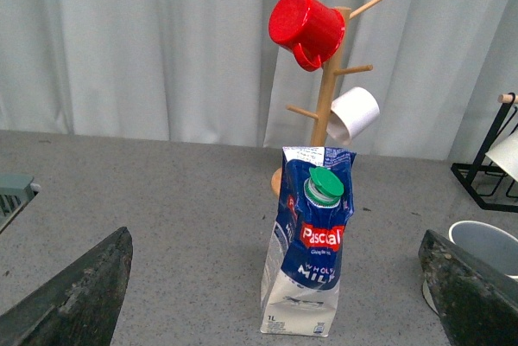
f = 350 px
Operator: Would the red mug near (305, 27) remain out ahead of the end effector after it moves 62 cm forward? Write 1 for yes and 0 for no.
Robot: 0
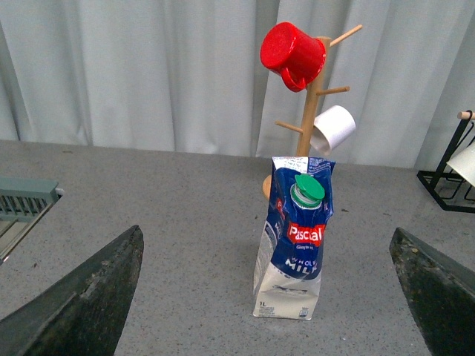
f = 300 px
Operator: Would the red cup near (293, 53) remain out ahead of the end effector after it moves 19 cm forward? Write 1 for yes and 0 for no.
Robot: 1
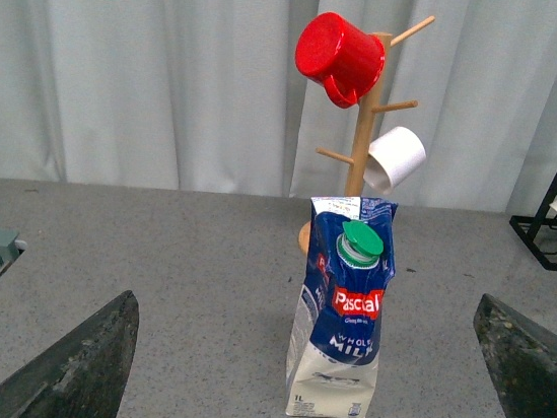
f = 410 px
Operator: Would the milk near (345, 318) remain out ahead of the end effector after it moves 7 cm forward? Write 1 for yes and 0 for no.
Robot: 1
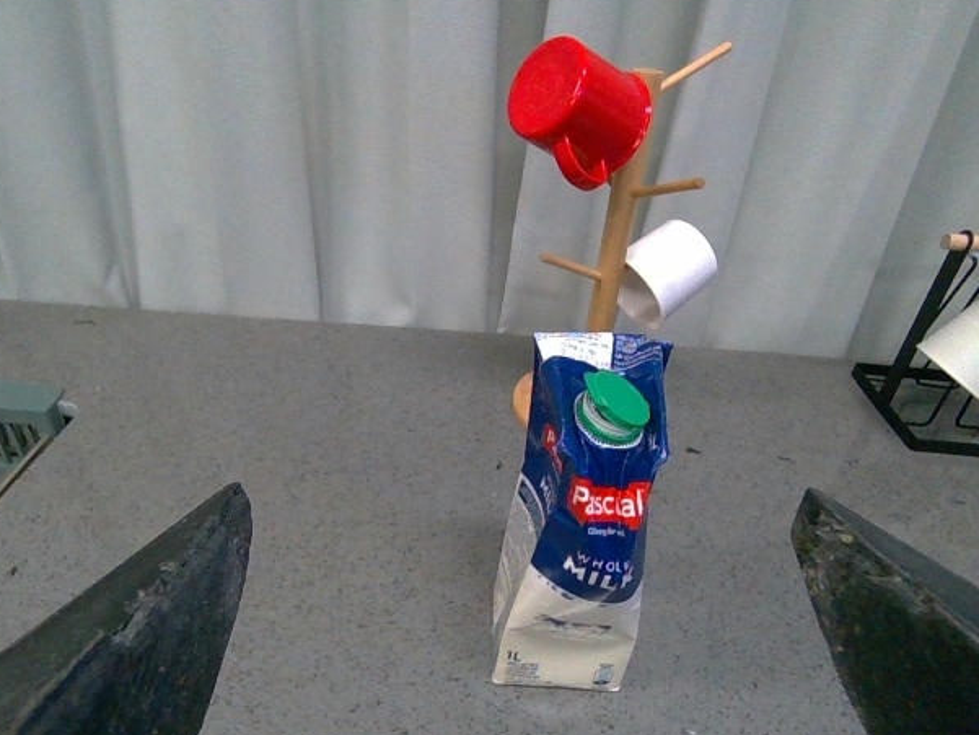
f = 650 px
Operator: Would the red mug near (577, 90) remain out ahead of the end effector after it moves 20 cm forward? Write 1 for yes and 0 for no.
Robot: 1
